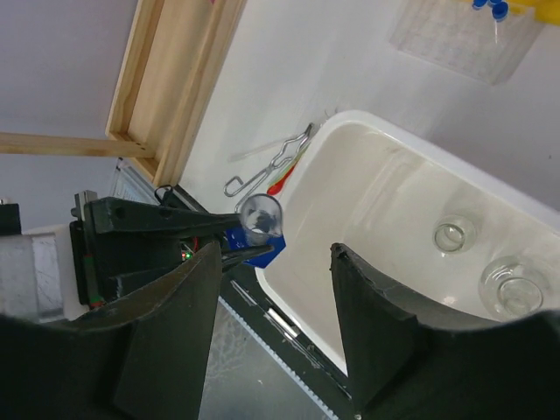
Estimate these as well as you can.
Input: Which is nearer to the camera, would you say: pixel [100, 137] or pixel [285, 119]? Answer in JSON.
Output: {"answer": "pixel [285, 119]"}
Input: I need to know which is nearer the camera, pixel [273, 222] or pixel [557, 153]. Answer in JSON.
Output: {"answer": "pixel [273, 222]"}
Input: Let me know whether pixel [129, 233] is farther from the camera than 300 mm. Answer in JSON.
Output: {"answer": false}
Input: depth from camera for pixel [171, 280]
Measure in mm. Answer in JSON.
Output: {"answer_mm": 100}
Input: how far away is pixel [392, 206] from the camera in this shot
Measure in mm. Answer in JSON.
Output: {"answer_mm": 483}
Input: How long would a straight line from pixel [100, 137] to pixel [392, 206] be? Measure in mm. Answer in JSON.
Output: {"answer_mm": 698}
